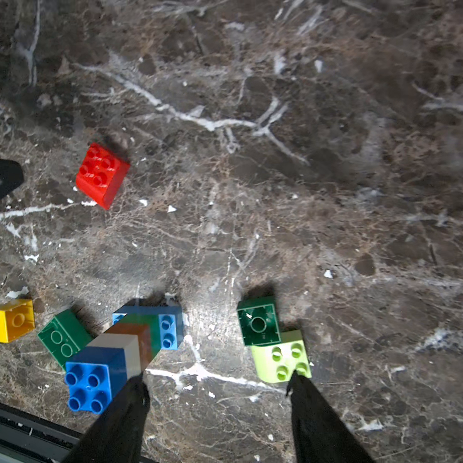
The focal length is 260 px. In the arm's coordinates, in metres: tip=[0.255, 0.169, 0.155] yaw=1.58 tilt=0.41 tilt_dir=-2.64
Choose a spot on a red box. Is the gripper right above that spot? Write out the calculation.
Red box: at (101, 174)
Going straight down, the gripper lands at: (249, 280)
Offset right in the image ≈ -0.130 m
Offset up in the image ≈ 0.088 m
Image right, in the arm's axes = (cos(yaw), sin(yaw)) = (cos(1.58), sin(1.58)) = (-0.009, 1.000)
Image up, in the arm's axes = (-sin(yaw), cos(yaw)) = (-1.000, -0.009)
Move = offset right × image right + offset up × image up = -0.130 × (-0.009, 1.000) + 0.088 × (-1.000, -0.009) = (-0.087, -0.131) m
Goal = tip + move = (0.255, 0.169) + (-0.087, -0.131) = (0.168, 0.038) m
Length of the move = √((-0.087)² + (-0.131)²) = 0.157 m
Lined up (within 0.02 m)? 0.157 ≥ 0.02, so no
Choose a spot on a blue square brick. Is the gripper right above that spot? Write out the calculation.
Blue square brick: at (96, 377)
Going straight down, the gripper lands at: (249, 280)
Offset right in the image ≈ -0.086 m
Offset up in the image ≈ -0.037 m
Image right, in the arm's axes = (cos(yaw), sin(yaw)) = (cos(1.58), sin(1.58)) = (-0.009, 1.000)
Image up, in the arm's axes = (-sin(yaw), cos(yaw)) = (-1.000, -0.009)
Move = offset right × image right + offset up × image up = -0.086 × (-0.009, 1.000) + (-0.037) × (-1.000, -0.009) = (0.038, -0.086) m
Goal = tip + move = (0.255, 0.169) + (0.038, -0.086) = (0.293, 0.083) m
Length of the move = √(0.038² + (-0.086)²) = 0.094 m
Lined up (within 0.02 m)? 0.094 ≥ 0.02, so no
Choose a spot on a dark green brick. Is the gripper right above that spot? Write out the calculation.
Dark green brick: at (255, 311)
Going straight down, the gripper lands at: (249, 280)
Offset right in the image ≈ 0.008 m
Offset up in the image ≈ -0.020 m
Image right, in the arm's axes = (cos(yaw), sin(yaw)) = (cos(1.58), sin(1.58)) = (-0.009, 1.000)
Image up, in the arm's axes = (-sin(yaw), cos(yaw)) = (-1.000, -0.009)
Move = offset right × image right + offset up × image up = 0.008 × (-0.009, 1.000) + (-0.020) × (-1.000, -0.009) = (0.020, 0.008) m
Goal = tip + move = (0.255, 0.169) + (0.020, 0.008) = (0.275, 0.177) m
Length of the move = √(0.020² + 0.008²) = 0.022 m
Lined up (within 0.02 m)? 0.022 ≥ 0.02, so no
